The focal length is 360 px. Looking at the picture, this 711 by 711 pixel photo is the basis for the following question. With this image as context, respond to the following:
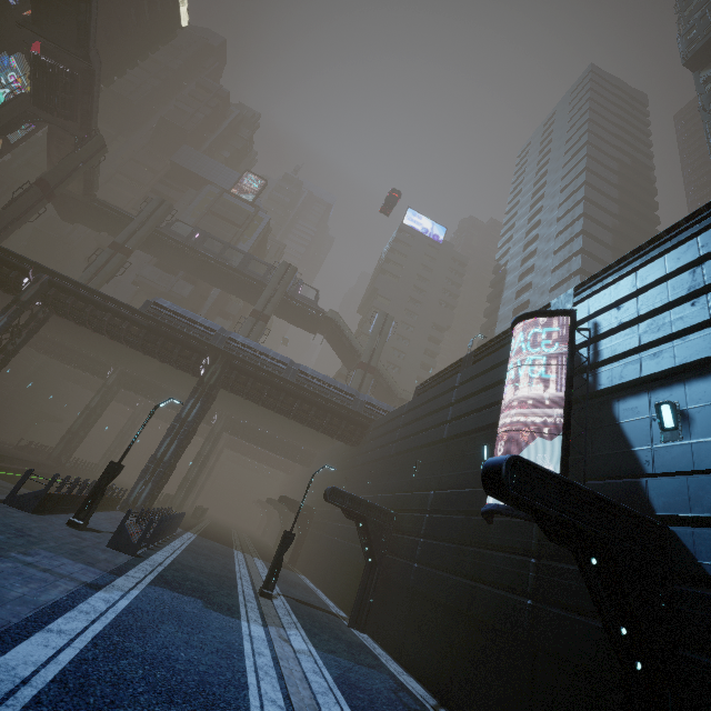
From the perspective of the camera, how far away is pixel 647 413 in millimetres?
8164

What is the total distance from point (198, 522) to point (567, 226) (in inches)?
2107

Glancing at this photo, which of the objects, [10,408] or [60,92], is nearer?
[60,92]

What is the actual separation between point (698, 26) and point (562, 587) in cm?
5318

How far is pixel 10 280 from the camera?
24.9 metres

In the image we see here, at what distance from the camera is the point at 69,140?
3838 centimetres

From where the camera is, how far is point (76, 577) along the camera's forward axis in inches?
330

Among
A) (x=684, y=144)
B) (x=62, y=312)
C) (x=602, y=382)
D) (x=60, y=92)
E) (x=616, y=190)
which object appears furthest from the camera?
(x=684, y=144)

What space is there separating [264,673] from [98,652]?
3299mm

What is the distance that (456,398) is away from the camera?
16.9 metres

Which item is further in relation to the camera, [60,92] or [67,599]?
[60,92]

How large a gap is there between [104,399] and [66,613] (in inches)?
1720

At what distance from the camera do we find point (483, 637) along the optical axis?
9562 mm

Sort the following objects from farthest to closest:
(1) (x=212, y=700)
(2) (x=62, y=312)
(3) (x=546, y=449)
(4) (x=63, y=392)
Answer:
(4) (x=63, y=392)
(2) (x=62, y=312)
(3) (x=546, y=449)
(1) (x=212, y=700)

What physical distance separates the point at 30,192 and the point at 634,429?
47099 millimetres

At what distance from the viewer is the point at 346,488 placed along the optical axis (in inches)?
1101

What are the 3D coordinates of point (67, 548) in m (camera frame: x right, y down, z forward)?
(-8.39, 5.61, 10.35)

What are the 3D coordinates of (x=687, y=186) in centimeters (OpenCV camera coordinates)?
(6675, -3410, 7156)

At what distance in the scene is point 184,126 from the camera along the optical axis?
253 feet

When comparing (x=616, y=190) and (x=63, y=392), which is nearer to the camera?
(x=616, y=190)

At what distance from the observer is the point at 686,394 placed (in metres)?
7.56

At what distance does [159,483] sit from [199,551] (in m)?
7.41

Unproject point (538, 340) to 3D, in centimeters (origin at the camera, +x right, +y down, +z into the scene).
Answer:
(665, -55, 1293)
